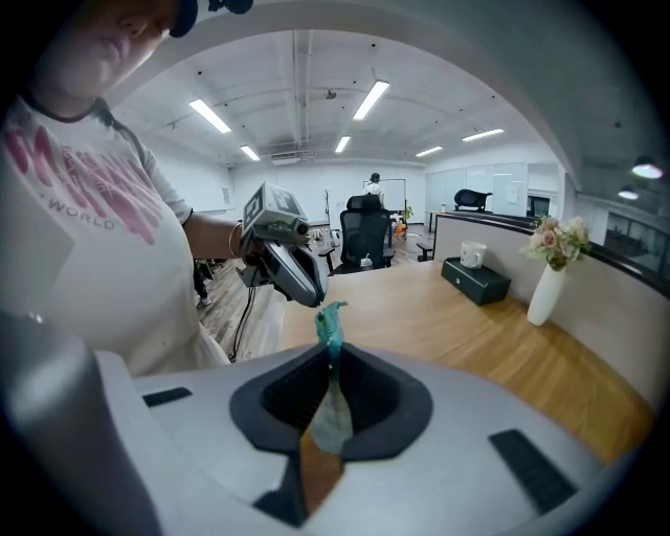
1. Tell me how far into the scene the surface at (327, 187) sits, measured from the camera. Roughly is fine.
Approx. 513 cm.
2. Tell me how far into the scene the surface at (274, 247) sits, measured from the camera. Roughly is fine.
Approx. 19 cm.
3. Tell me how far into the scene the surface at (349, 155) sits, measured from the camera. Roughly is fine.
Approx. 485 cm.
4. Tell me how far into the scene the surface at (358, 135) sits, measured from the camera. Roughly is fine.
Approx. 399 cm.
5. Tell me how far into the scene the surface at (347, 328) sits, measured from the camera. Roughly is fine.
Approx. 40 cm.
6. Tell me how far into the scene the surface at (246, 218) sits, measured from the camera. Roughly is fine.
Approx. 21 cm.
